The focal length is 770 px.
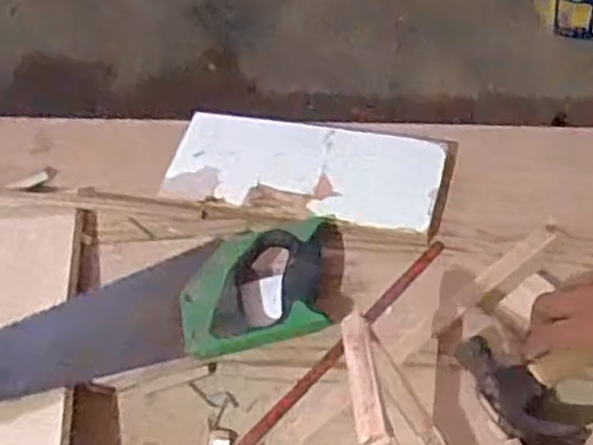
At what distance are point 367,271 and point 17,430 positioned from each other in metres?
0.325

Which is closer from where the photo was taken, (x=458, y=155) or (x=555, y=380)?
(x=555, y=380)

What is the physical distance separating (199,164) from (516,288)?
1.182 feet

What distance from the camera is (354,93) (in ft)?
6.782

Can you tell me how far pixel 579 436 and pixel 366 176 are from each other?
0.337 metres

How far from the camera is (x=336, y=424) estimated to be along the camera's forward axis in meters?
0.672

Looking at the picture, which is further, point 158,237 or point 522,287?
point 158,237

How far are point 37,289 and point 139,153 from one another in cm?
18.7

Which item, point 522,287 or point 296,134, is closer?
point 522,287

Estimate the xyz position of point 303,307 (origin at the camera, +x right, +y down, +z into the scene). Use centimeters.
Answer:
(1.0, 7.7, 70.5)

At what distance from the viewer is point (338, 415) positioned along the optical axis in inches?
26.56

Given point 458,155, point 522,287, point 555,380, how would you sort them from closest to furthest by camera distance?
1. point 555,380
2. point 522,287
3. point 458,155

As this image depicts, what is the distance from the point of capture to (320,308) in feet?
2.393

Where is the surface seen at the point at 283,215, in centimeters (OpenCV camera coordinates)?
(-0.9, -0.6, 79.8)

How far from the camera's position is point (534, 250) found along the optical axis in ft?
2.372

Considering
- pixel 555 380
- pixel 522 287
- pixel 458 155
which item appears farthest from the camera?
pixel 458 155

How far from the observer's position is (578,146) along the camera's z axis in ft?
2.579

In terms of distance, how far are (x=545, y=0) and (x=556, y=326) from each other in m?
1.456

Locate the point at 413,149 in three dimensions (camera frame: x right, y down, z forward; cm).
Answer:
(12.7, -7.8, 81.3)

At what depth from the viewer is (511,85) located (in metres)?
2.019

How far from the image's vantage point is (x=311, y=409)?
686mm

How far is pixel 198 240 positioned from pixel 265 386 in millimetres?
182

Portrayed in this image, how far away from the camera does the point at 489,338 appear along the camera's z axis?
0.685 m
